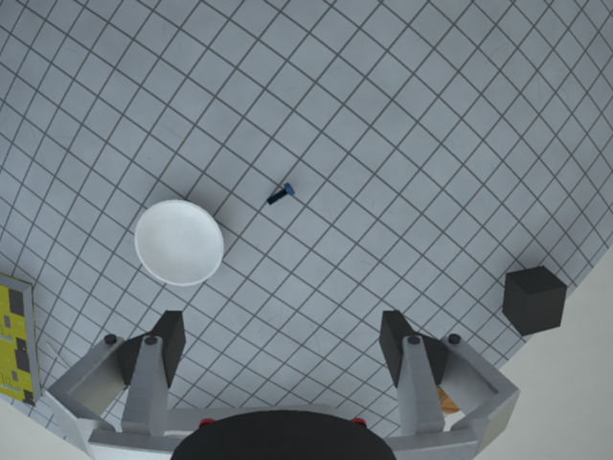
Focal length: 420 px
Say the depth of the bowl at (179, 242). About 437 mm.
Is it the surface at (210, 22) or the cube at (533, 300) that's farther from the camera? My answer is the cube at (533, 300).
What's the depth of the bolt at (281, 194) in this frame? Roughly 418 mm.
Depth-wise, which is further back, the surface at (30, 217) or the surface at (589, 353)? The more distant is the surface at (589, 353).
In this photo, does the surface at (124, 37) lie less than 790 mm from the point the shot was taken from? yes
What's the distance from my viewpoint to the surface at (489, 65)? I'd estimate 389 mm.
Could you estimate how far the surface at (225, 57) is from the camera? The camera is 377 mm from the surface at (225, 57).
